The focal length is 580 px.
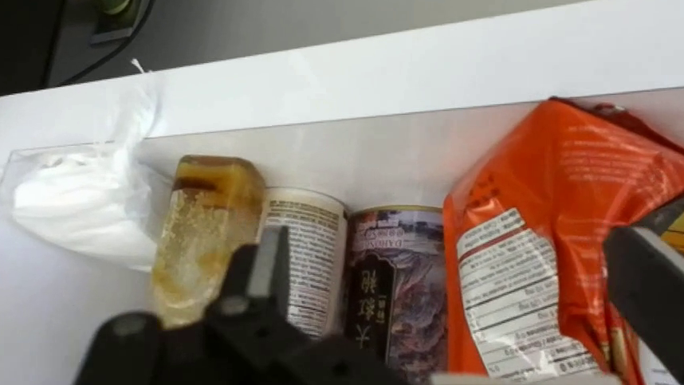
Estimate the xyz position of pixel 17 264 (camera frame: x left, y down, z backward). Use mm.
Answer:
(181, 40, -326)

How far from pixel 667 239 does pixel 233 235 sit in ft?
0.66

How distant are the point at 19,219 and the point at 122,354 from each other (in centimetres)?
26.1

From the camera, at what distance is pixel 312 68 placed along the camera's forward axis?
0.26m

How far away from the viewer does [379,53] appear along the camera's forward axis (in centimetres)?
24.6

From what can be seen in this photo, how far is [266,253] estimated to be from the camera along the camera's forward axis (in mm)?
139

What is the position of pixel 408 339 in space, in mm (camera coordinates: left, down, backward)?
(-34, 74, -298)

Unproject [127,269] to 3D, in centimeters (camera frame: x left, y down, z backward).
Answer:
(13.7, 4.9, -37.4)

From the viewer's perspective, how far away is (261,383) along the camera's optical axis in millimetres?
102

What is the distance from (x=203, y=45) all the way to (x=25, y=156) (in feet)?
1.05

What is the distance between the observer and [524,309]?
0.21 m

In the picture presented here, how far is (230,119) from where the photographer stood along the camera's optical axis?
27.0 cm

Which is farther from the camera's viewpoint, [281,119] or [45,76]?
[45,76]

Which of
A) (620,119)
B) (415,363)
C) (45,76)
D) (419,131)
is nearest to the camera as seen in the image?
(620,119)

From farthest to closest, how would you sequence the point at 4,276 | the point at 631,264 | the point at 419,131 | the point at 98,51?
the point at 98,51, the point at 4,276, the point at 419,131, the point at 631,264

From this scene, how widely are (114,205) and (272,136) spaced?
0.314ft

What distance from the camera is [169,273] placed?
28.0cm

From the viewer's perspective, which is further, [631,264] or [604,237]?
[604,237]

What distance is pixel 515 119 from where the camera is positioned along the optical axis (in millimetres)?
223

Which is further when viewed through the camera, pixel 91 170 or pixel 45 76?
pixel 45 76

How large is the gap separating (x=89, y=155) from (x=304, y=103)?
122 millimetres

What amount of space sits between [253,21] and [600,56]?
17.64 inches

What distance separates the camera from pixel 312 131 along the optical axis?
257 mm
